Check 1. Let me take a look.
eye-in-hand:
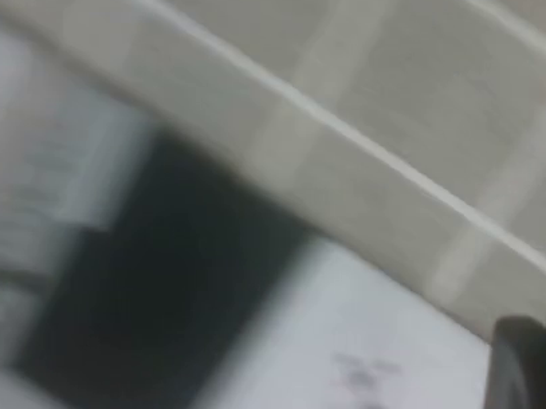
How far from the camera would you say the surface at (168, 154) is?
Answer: 201 millimetres
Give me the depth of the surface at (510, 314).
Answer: 197 millimetres
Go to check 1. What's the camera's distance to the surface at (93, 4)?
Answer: 198 millimetres
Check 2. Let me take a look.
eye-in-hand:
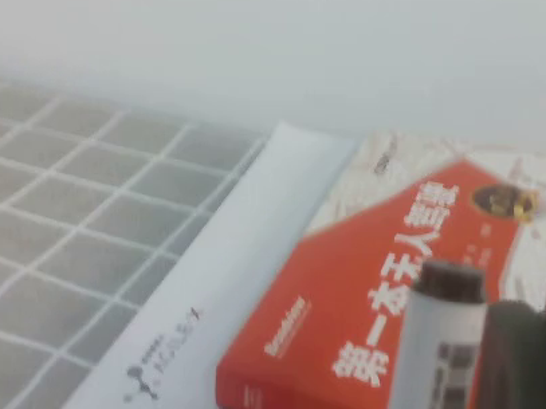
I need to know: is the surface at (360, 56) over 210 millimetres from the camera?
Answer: yep
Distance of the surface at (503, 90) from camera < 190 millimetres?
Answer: nope
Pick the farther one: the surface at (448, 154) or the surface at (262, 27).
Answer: the surface at (262, 27)
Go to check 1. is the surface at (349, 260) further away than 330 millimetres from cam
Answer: nope
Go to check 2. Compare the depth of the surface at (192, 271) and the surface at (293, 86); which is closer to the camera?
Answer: the surface at (192, 271)
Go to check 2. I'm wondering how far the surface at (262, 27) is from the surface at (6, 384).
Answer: 237 millimetres
